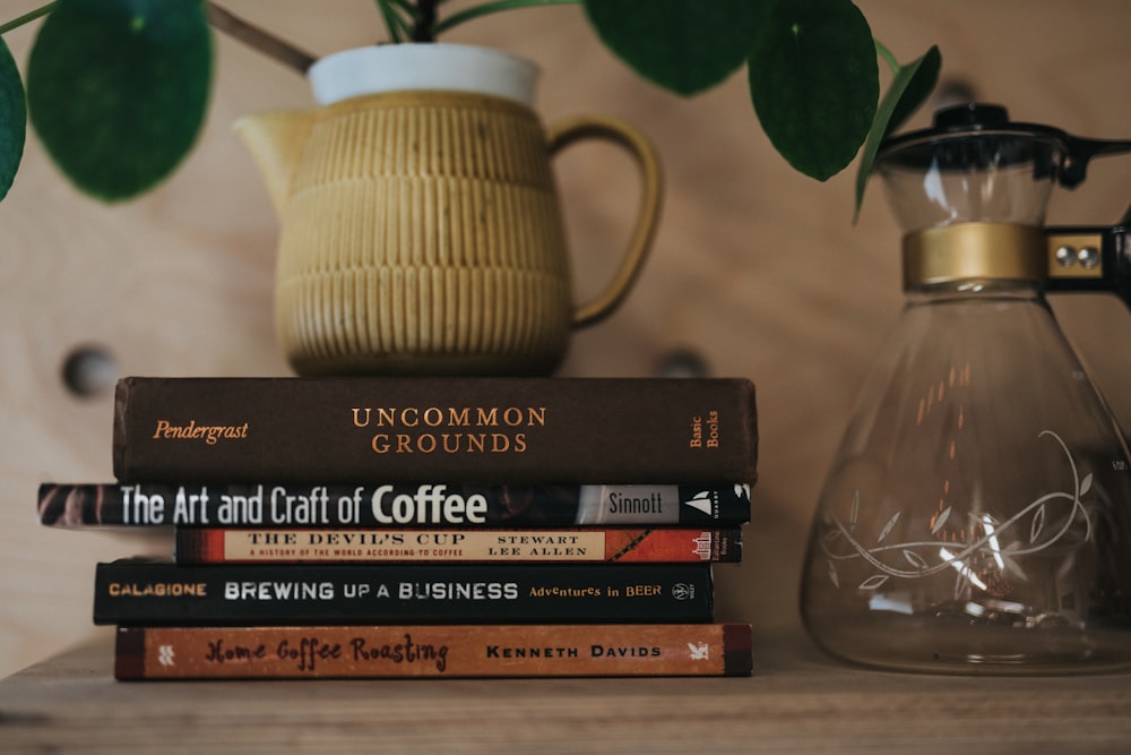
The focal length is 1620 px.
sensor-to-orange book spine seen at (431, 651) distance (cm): 52.8
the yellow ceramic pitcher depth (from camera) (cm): 56.9
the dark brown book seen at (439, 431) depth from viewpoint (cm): 53.6
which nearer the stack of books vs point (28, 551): stack of books
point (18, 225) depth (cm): 69.4
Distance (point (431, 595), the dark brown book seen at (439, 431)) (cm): 5.4
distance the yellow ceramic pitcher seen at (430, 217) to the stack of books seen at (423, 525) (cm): 11.1
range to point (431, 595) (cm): 53.1
